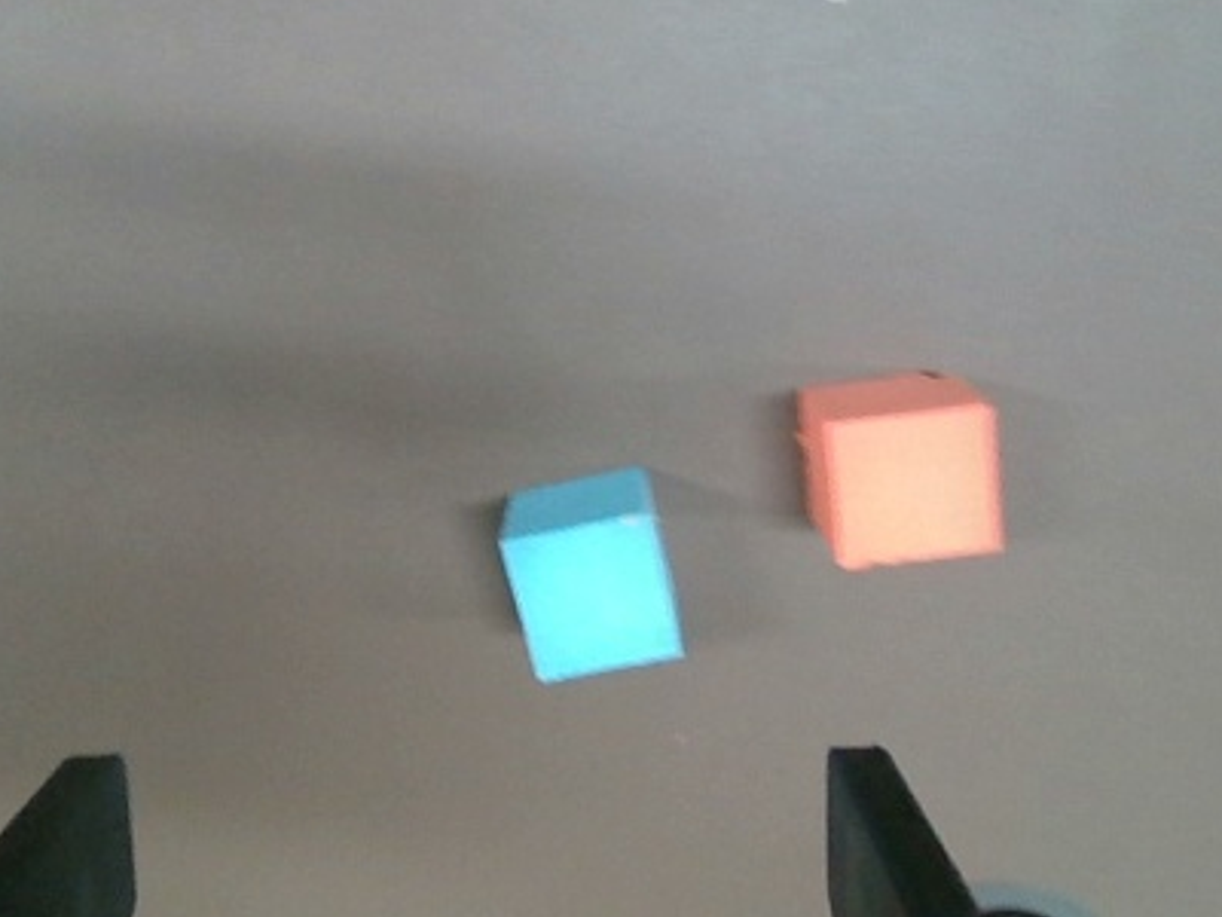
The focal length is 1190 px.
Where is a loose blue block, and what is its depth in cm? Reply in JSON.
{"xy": [588, 576], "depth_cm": 46.1}
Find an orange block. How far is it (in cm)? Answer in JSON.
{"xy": [899, 475], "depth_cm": 44.5}
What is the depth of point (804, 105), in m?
0.475
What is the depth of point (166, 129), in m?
0.486
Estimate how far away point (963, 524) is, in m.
0.449
